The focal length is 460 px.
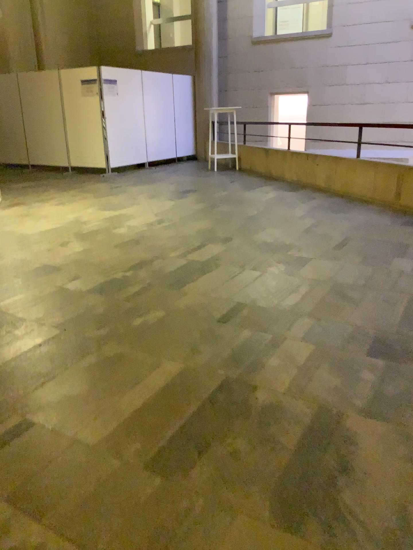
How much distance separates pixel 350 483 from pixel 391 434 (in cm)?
31

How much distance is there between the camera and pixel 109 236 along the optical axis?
413cm

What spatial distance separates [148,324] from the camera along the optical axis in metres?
2.44

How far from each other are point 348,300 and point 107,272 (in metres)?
1.62

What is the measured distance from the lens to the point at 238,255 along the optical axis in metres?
3.56

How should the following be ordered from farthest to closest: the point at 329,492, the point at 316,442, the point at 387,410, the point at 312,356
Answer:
the point at 312,356
the point at 387,410
the point at 316,442
the point at 329,492

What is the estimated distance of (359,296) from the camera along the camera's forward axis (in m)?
2.76

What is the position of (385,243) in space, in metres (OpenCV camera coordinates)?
(1.52, -0.22, 3.87)

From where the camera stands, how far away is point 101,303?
8.90 ft

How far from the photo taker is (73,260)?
3.50 metres

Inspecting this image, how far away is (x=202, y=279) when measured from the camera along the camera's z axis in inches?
121

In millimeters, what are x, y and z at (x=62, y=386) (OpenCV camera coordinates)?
(-595, 489, 1896)

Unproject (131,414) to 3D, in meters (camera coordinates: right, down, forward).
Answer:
(-0.28, 0.55, 1.72)

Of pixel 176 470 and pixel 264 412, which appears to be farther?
pixel 264 412

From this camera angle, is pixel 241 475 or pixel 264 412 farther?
pixel 264 412

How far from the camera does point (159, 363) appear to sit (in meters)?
2.07

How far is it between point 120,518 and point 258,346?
3.63 feet

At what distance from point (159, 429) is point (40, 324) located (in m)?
1.13

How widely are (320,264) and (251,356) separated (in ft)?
4.78

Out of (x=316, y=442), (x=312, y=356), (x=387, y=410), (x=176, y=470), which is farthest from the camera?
(x=312, y=356)

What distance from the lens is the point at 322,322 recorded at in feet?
7.99

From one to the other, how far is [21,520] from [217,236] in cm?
308
